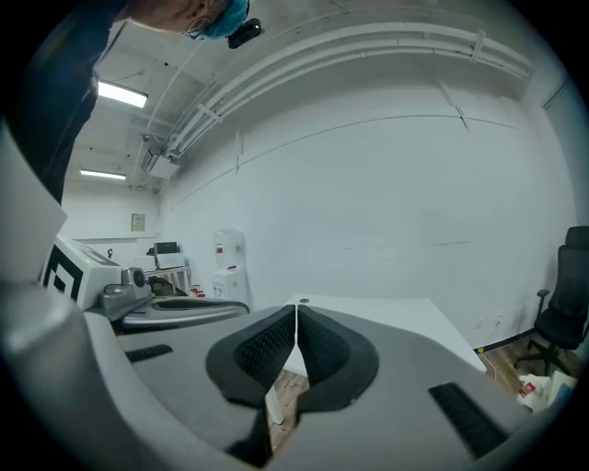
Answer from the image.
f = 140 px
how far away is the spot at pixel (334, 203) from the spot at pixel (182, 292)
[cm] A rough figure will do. 377cm
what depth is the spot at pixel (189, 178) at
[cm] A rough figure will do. 235cm
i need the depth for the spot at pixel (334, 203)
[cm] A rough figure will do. 109cm
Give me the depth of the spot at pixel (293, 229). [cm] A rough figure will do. 126cm
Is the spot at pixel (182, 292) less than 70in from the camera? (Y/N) N
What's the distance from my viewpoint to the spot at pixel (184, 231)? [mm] 2394mm
